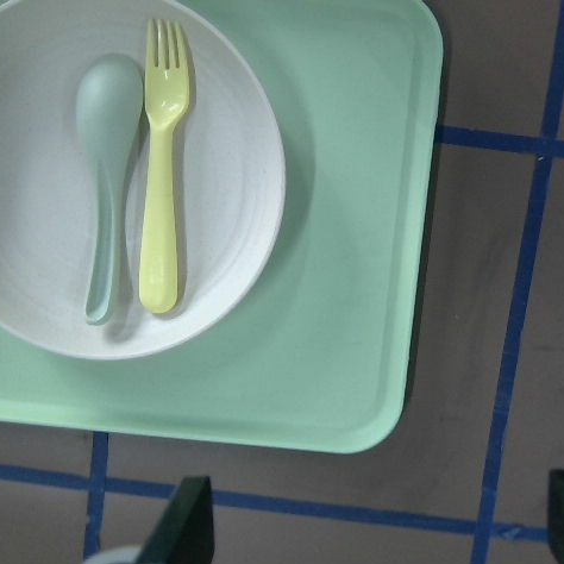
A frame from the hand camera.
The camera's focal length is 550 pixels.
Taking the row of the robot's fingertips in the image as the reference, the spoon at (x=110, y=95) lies above it.
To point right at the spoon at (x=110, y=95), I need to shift 134 millimeters to the left and 145 millimeters up.
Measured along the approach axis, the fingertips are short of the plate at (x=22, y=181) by 161 millimeters.
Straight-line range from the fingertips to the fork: 248 millimeters.
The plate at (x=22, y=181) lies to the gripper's left.
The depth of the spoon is 294 millimeters.
